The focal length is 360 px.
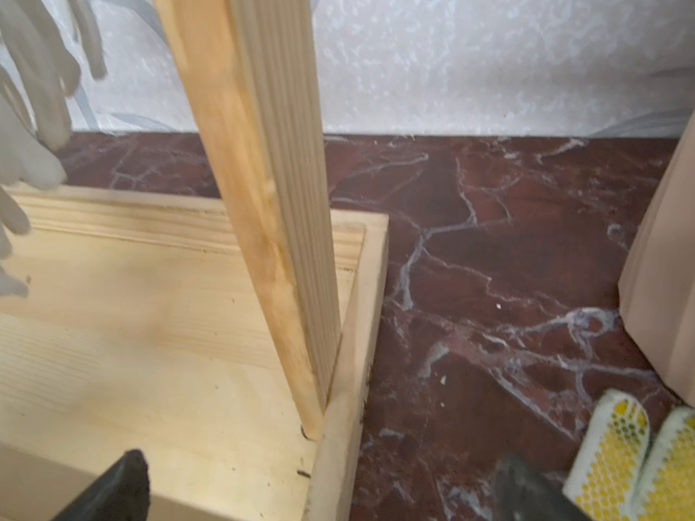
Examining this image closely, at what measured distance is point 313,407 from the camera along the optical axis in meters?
0.181

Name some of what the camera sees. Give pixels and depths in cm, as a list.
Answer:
- yellow patterned glove [687, 492]: 20.2 cm

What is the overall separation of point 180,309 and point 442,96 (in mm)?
357

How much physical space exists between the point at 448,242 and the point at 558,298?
9.0 cm

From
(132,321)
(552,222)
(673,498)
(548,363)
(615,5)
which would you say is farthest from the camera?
(615,5)

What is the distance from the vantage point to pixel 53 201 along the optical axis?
0.319m

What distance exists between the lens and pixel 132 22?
1.377ft

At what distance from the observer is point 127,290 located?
0.302 m

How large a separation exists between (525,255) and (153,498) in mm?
310

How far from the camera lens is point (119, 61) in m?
0.455

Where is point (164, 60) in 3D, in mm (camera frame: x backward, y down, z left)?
(-447, -239, 235)

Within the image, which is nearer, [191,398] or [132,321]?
[191,398]

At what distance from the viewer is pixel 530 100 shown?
16.61 inches

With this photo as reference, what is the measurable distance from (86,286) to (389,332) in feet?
0.876

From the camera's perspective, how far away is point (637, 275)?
24.3 cm

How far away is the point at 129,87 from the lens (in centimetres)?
47.9

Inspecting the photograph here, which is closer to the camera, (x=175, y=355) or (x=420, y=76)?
(x=175, y=355)

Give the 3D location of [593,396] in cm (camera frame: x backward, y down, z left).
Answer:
(-24.0, 7.9, -15.1)
